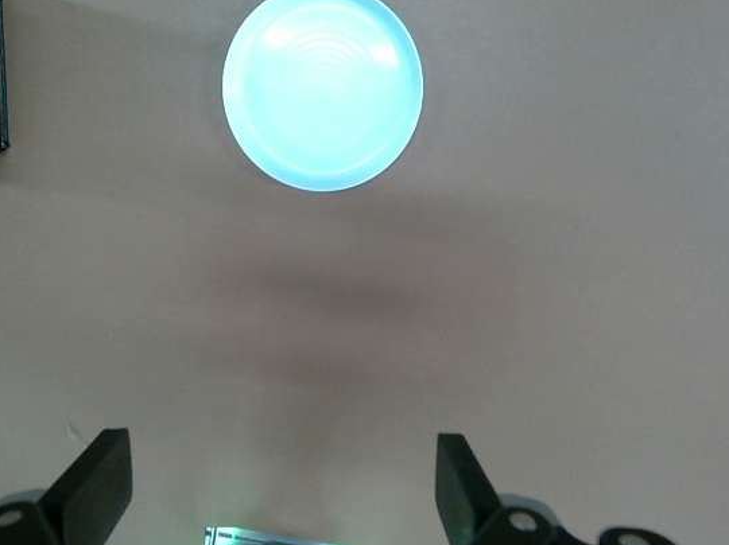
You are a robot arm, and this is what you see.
Is the plate at (x=324, y=80) inside 200 millimetres of the manipulator's finger tips?
Options: No | Yes
-> No
